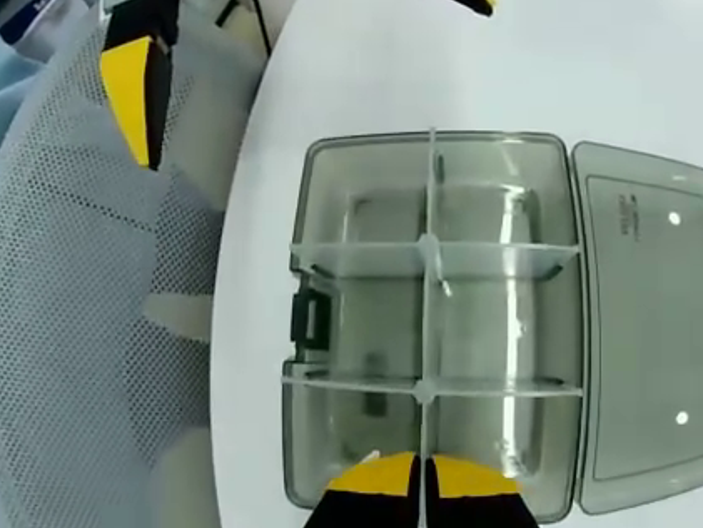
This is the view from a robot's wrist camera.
the spot at pixel (174, 129) depth estimate (mm) = 227
depth reading for the spot at pixel (334, 171) (mm) = 167
the spot at pixel (573, 456) or the spot at pixel (396, 269) in front = spot at pixel (573, 456)
